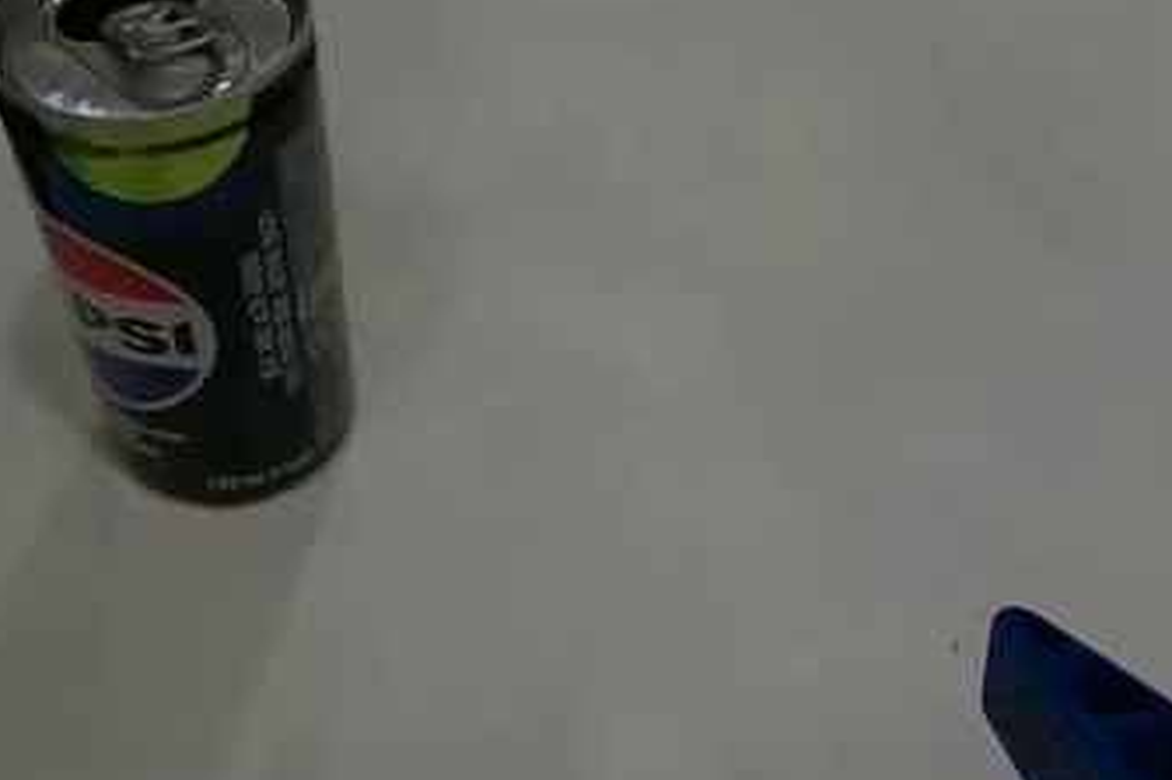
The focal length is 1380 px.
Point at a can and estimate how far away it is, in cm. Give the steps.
Position in the image: (180, 215)
Edges: (41, 233), (332, 196)
Apparent span = sqrt((332 - 41)^2 + (233 - 196)^2) = 293 px
Actual span ≈ 4.8 cm
Distance from the camera = focal length * actual span / apparent span = 1380 * 4.8 / 293 = 22.6 cm
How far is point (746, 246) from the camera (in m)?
0.32
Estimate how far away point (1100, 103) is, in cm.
35.9
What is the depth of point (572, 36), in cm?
37.3
